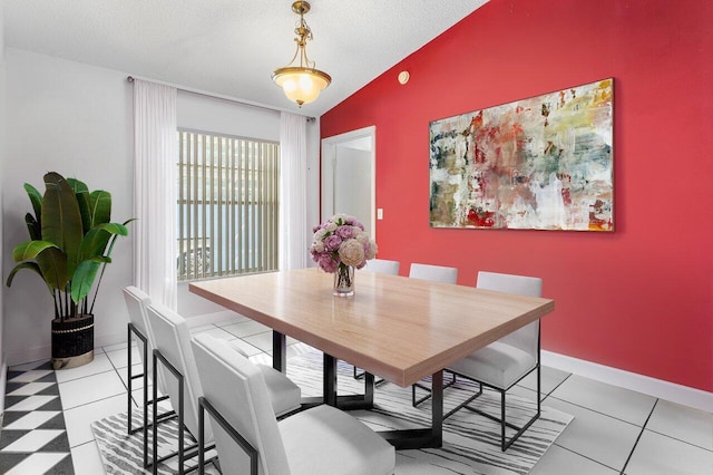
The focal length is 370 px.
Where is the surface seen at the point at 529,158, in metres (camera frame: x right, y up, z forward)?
(1.49, 0.68, 3.19)

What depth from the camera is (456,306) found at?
184cm

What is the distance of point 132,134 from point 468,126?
3370 millimetres

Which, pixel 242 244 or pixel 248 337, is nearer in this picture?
pixel 248 337

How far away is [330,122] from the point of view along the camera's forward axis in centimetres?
511

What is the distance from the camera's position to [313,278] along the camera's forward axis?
8.96 feet

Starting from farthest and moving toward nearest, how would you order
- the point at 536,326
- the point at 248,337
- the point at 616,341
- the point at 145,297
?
the point at 248,337, the point at 616,341, the point at 536,326, the point at 145,297

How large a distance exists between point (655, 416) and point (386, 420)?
1.72 metres

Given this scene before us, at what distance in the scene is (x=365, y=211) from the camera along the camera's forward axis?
6.18m

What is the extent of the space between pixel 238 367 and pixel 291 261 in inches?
161

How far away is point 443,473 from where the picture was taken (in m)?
1.84

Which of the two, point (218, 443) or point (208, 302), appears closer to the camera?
point (218, 443)

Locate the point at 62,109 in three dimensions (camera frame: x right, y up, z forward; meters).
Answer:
(-2.66, 1.16, 3.36)

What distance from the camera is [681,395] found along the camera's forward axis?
252cm

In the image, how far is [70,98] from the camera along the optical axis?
340cm

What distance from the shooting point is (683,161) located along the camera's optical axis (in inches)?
98.3

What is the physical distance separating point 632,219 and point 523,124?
45.1 inches

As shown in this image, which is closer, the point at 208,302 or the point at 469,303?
the point at 469,303

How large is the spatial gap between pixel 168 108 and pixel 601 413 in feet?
15.1

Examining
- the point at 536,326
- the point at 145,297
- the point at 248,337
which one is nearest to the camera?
the point at 145,297

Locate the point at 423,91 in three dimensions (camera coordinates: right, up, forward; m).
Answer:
(0.73, 1.57, 4.01)

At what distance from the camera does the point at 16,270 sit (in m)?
2.85

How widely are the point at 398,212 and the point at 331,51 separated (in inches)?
73.7
